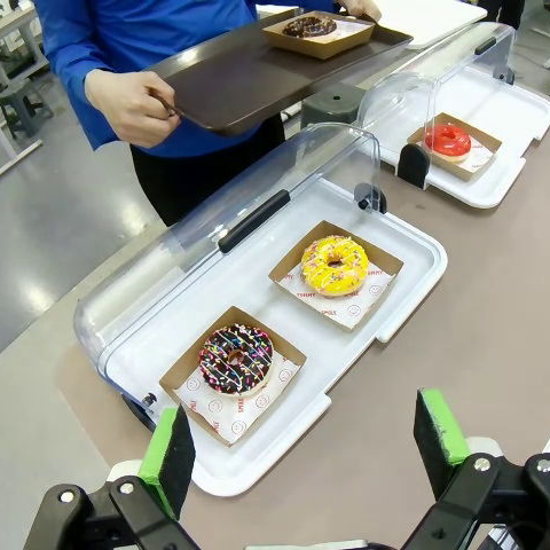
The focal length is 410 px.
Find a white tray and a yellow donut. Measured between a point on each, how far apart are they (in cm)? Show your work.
White tray: pixel (266, 440), depth: about 46.6 cm
Yellow donut: pixel (335, 262), depth: about 58.9 cm
Offset in the image plane: about 23.4 cm
Depth offset = 58.9 - 46.6 = 12.3 cm
Total distance = sqrt(offset in the image plane^2 + depth offset^2) = sqrt(23.4^2 + 12.3^2) = 26.4 cm
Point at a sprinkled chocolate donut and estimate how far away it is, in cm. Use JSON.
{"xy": [235, 358], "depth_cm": 50.8}
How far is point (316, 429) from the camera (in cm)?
47.8
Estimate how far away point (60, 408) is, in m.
1.44
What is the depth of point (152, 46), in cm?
60.4
